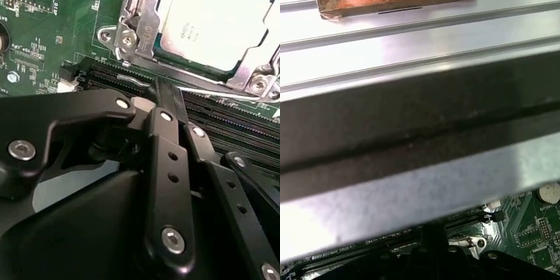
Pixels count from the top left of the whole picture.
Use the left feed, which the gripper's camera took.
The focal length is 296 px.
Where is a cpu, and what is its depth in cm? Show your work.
Pixel: (225, 17)
Opposite edges: (171, 1), (265, 32)
Span in the image = √((265 - 171)² + (32 - 1)²) = 99 px
True span ≈ 4.5 cm
Depth = focal length × true span / span in the image = 296 × 4.5 / 99 = 13.5 cm
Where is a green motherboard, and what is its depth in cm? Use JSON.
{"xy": [46, 6], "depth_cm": 15.4}
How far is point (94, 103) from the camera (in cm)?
10.6
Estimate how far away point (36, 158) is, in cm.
7.4
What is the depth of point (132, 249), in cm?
6.8
